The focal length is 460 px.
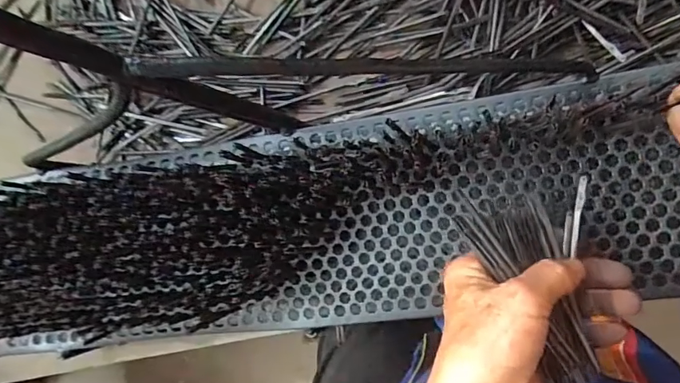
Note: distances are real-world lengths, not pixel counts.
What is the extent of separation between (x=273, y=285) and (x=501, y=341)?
0.601 feet

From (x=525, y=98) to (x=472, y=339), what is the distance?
16.4 cm

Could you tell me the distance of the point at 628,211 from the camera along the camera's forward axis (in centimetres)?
27.3

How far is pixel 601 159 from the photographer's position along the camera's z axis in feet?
0.916

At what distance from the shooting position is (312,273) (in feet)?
1.116

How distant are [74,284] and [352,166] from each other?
0.664ft

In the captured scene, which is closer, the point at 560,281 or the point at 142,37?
the point at 560,281

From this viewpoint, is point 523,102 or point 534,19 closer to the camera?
point 523,102

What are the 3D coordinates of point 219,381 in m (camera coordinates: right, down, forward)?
(-0.253, 0.410, 1.027)

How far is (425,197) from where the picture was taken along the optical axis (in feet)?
1.027

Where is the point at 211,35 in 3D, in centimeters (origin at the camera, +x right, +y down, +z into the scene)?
(-11.1, -13.9, 44.1)

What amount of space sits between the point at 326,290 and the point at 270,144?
11.3 cm

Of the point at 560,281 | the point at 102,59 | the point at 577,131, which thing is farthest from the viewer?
the point at 577,131

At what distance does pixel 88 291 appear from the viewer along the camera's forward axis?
13.16 inches

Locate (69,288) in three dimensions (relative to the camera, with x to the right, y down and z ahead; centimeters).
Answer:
(-17.9, 6.6, 33.8)

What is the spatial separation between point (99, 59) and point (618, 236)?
28.8 centimetres

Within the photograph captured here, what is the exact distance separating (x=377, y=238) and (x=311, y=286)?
0.200 ft

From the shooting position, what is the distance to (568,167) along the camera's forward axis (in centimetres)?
28.6

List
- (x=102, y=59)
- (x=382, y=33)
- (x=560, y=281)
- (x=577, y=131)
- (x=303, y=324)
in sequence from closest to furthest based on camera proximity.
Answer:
(x=102, y=59) → (x=560, y=281) → (x=577, y=131) → (x=303, y=324) → (x=382, y=33)

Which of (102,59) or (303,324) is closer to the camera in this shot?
(102,59)

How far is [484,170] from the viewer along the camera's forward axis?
0.301 metres

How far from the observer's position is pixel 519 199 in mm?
294

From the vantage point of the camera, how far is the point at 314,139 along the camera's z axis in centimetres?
33.5
